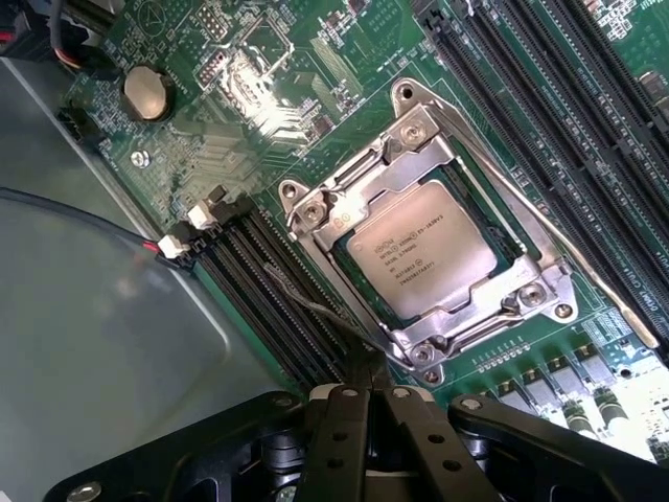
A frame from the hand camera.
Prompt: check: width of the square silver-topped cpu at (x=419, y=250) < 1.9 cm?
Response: No.

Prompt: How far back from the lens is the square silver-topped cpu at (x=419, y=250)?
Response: 15 cm.

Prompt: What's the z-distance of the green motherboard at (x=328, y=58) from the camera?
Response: 15 cm.

